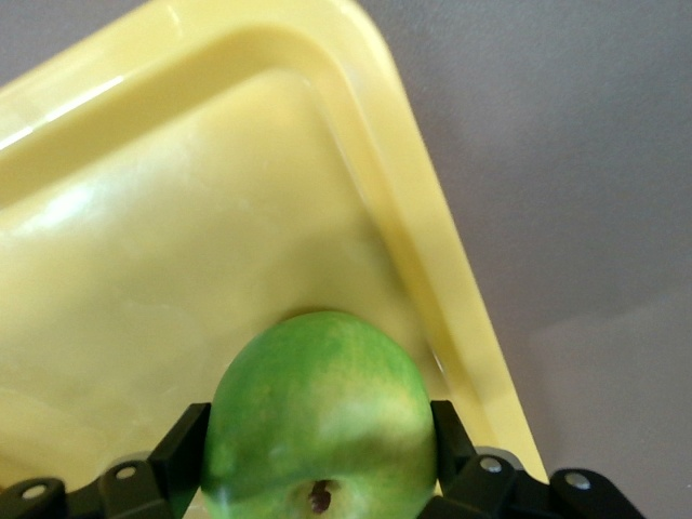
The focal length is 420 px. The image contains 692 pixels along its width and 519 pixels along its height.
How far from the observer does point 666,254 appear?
0.17 m

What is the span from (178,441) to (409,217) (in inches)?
3.75

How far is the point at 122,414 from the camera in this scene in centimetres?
20.4

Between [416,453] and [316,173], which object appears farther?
[316,173]

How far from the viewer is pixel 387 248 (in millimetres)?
155

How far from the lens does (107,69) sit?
10.8cm

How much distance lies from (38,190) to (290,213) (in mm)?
89

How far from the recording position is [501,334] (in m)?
0.18

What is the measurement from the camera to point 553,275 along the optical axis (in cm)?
16.9

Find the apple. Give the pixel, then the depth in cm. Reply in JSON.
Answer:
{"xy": [318, 421], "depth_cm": 11.9}

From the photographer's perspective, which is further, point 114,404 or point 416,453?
point 114,404

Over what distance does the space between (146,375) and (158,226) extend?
7.8 centimetres

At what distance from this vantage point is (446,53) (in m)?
0.13

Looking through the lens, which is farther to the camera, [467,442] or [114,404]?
[114,404]

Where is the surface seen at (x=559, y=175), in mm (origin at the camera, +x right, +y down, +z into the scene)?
(77, -31, 151)

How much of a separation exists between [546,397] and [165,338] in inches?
7.00

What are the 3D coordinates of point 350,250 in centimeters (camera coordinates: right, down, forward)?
(0.1, -0.4, 15.9)

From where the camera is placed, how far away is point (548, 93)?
0.457 feet
